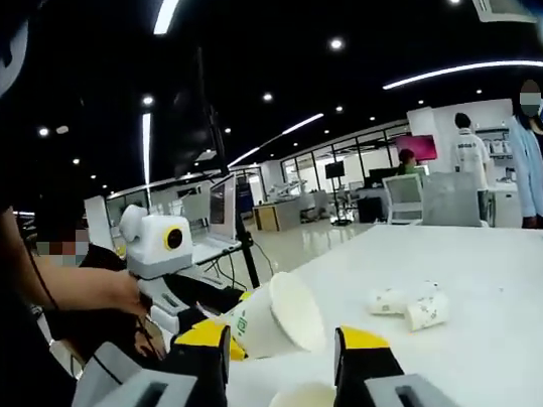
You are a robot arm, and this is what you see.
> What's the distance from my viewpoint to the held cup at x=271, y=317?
13.4 centimeters.
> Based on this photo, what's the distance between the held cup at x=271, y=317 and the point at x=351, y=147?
583.8 centimeters.
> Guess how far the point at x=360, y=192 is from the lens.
445.2 centimeters.
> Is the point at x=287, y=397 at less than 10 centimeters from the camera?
No.
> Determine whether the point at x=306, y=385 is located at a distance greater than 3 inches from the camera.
Yes.
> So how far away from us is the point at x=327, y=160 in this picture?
552.2 centimeters.
